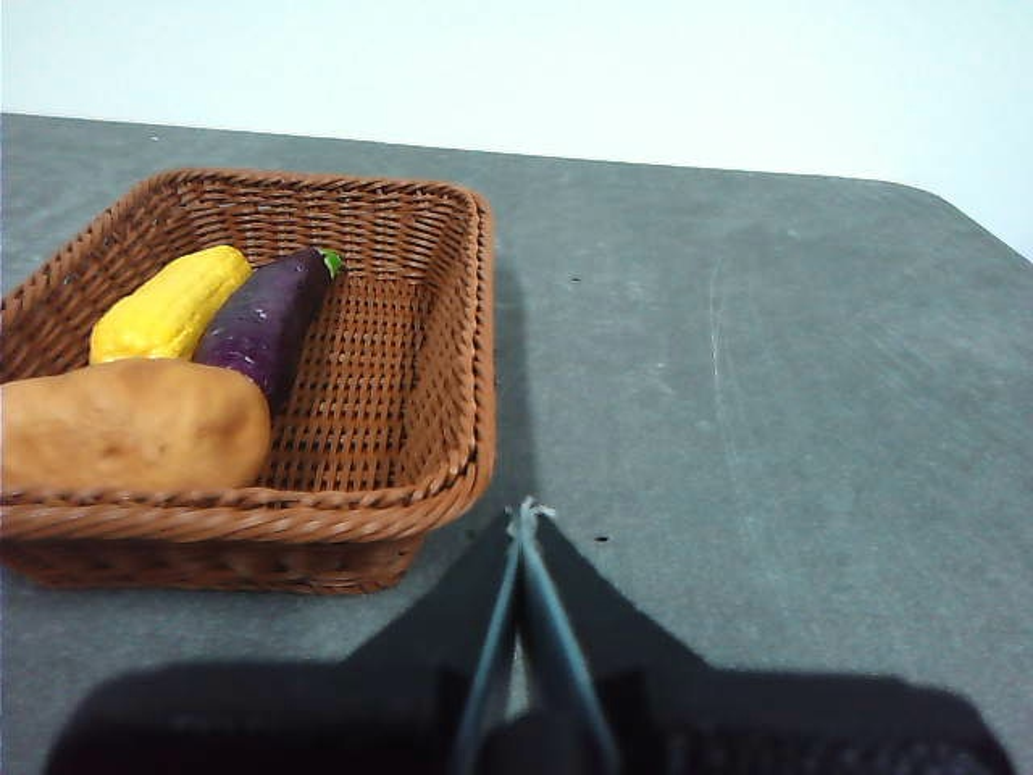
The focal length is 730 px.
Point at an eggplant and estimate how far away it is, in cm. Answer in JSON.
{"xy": [267, 317], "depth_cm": 30.7}
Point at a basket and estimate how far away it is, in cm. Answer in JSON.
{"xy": [423, 423], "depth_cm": 29.8}
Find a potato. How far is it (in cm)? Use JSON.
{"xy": [131, 427], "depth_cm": 21.9}
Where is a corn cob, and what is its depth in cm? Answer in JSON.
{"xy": [170, 301], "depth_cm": 30.8}
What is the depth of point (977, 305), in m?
0.50
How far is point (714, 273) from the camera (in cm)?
51.2
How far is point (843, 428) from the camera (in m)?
0.37
